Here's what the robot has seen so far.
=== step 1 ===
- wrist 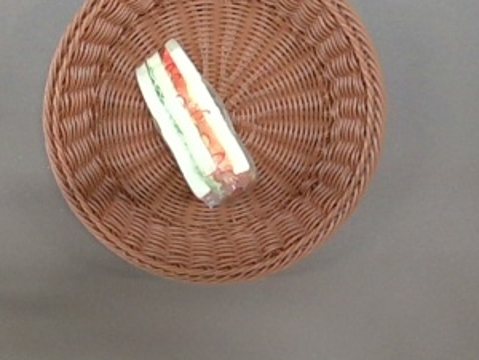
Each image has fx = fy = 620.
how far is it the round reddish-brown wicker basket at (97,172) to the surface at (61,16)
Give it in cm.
14.5 cm
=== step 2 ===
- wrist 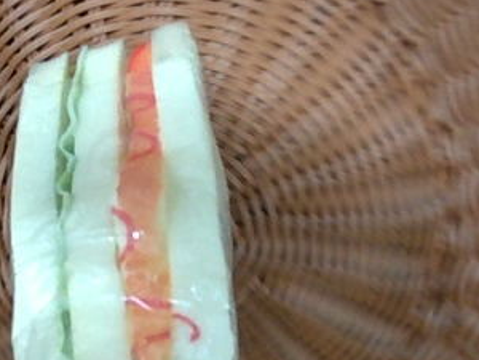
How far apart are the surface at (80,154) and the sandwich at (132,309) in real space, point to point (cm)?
4.2 cm
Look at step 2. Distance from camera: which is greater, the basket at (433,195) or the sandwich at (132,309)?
the basket
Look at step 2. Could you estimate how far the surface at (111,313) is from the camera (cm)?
13.2 cm
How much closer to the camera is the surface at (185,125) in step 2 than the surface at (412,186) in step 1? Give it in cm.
46.9 cm
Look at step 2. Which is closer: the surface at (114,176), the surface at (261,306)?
the surface at (114,176)
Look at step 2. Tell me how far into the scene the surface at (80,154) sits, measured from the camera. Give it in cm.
15.1 cm
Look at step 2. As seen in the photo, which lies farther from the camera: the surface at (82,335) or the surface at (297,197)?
the surface at (297,197)
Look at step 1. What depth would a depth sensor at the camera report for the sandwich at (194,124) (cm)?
49.6 cm
